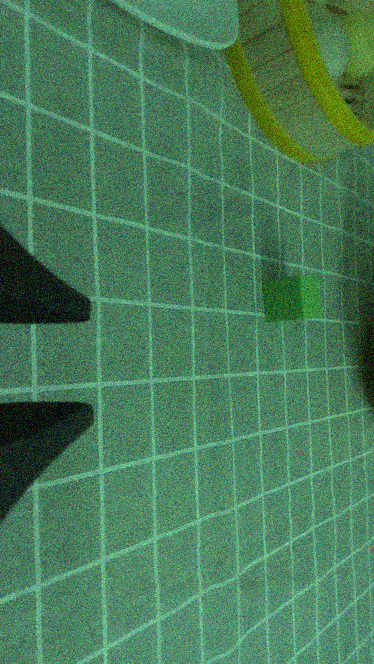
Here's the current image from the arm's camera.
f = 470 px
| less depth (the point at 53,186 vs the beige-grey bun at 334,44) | The point at 53,186. |
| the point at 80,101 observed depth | 268 mm. |
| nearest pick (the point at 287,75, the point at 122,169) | The point at 122,169. |
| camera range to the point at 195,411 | 328 mm. |
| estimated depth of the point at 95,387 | 267 mm. |
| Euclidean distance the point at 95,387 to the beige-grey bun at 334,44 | 331 mm. |
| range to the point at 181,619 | 308 mm. |
